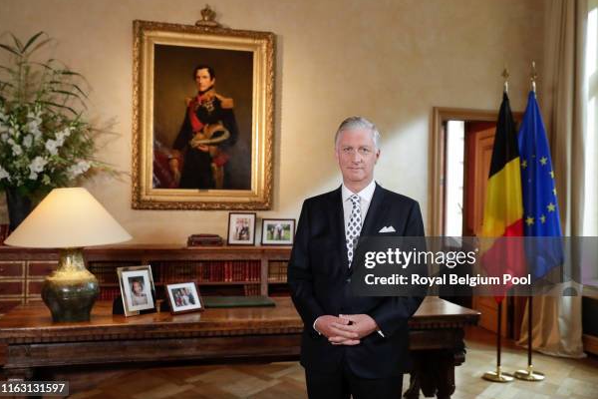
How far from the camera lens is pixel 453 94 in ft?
18.3

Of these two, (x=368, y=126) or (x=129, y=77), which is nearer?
(x=368, y=126)

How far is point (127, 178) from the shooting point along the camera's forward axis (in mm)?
4915

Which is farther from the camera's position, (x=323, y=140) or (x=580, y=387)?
(x=323, y=140)

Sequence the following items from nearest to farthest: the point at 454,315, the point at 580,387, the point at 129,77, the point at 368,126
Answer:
1. the point at 368,126
2. the point at 454,315
3. the point at 580,387
4. the point at 129,77

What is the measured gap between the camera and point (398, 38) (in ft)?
17.9

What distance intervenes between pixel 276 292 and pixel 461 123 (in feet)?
11.5

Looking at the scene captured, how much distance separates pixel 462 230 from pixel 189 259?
349 cm

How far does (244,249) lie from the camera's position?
472 cm

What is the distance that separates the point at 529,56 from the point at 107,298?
491 centimetres

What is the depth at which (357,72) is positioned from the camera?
17.6 ft

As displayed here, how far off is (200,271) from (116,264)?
2.36 feet

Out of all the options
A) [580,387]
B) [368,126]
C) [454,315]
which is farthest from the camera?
[580,387]

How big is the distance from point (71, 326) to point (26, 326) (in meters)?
0.18

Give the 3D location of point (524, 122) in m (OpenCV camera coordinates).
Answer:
(2.08, -0.71, 4.91)

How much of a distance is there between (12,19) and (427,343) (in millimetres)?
4434

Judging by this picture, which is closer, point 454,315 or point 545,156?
point 454,315

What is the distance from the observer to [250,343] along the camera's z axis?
2509 mm

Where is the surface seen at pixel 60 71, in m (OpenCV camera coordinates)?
(-2.13, -1.14, 4.76)

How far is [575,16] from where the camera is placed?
199 inches

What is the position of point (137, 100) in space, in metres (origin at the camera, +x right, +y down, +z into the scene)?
(-1.48, -0.91, 4.88)

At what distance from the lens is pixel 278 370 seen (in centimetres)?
446

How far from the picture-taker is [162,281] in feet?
15.2
